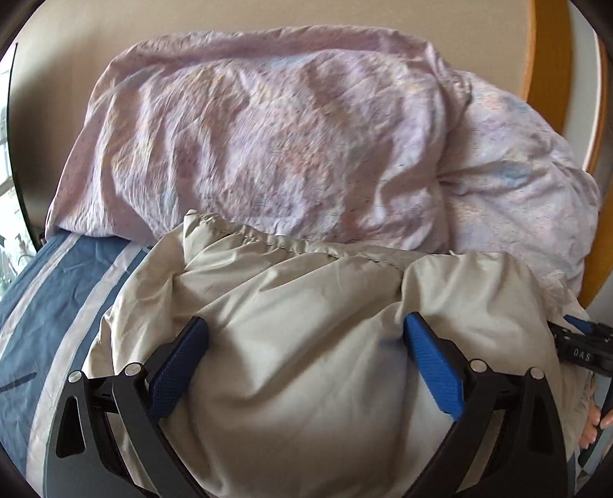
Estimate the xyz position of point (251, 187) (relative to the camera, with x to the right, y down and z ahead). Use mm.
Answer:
(-54, -60, 227)

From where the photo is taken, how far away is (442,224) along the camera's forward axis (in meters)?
0.27

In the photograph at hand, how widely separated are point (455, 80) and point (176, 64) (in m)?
0.40

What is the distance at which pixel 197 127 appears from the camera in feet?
0.70

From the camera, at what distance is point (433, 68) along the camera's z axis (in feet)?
0.75

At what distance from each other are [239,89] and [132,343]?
0.848ft

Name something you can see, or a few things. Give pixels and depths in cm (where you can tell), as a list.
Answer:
- puffy beige padded garment [307, 307]
- crumpled lilac patterned duvet [288, 131]: 21.6 cm

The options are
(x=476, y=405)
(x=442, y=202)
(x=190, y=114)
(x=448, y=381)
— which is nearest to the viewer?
(x=476, y=405)

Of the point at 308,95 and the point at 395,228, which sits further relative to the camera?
the point at 395,228

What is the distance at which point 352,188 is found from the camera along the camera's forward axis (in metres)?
0.23

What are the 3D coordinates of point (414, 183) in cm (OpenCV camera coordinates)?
(12.3, -7.5, 24.8)

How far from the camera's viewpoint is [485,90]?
22.4 cm

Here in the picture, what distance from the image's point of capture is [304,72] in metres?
0.21

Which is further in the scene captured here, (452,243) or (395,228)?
(452,243)

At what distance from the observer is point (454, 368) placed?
6.7 cm

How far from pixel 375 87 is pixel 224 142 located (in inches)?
7.05

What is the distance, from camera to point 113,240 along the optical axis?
10.28 inches

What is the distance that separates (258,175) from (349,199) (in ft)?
0.30
